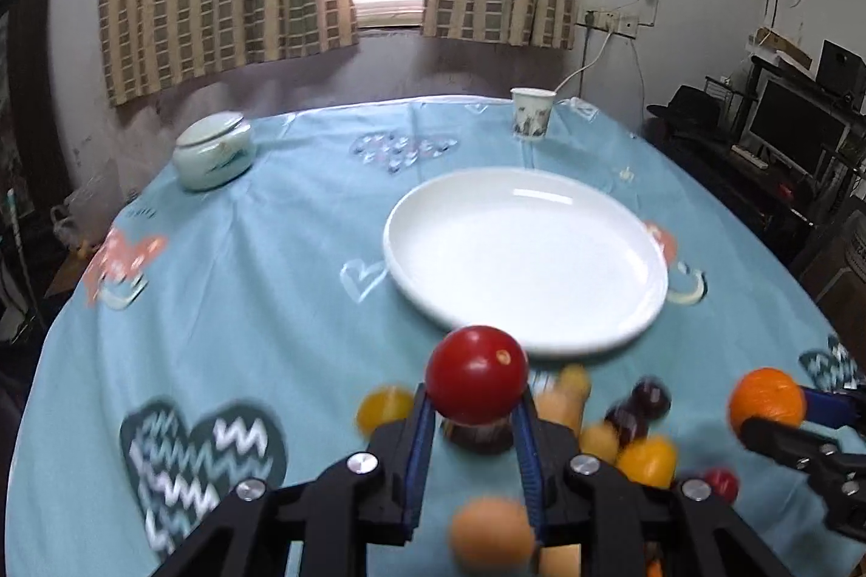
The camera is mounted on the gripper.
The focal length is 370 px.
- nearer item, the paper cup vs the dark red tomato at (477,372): The dark red tomato
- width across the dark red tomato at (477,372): 2.9 cm
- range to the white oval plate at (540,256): 34.6 cm
